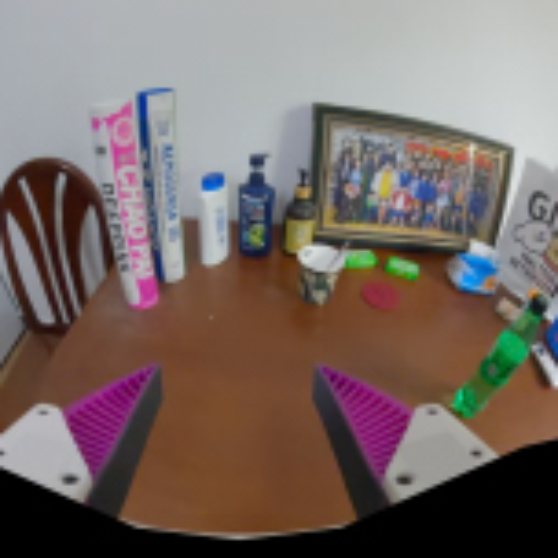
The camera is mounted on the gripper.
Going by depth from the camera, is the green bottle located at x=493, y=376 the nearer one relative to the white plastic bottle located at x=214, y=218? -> yes
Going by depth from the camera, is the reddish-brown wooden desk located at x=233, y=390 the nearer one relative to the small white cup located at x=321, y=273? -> yes
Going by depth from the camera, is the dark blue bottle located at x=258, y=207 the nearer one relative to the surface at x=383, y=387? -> no
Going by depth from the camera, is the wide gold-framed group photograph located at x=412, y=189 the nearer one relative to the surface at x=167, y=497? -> no
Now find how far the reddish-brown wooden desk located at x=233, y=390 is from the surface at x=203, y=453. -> My estimate is 11.7 cm.
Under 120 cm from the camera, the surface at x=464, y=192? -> yes
